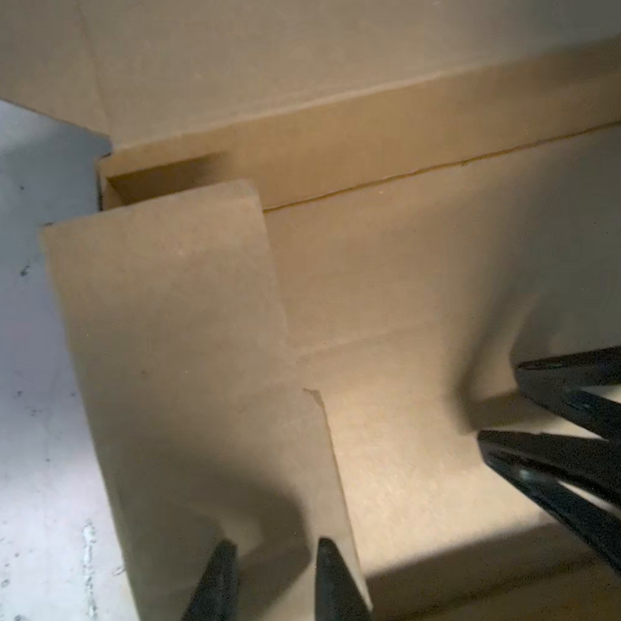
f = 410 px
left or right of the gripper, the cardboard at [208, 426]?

left

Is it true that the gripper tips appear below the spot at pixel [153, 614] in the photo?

no

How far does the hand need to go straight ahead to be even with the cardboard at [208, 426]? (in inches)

0.5 inches

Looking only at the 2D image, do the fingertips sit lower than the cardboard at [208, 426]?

yes

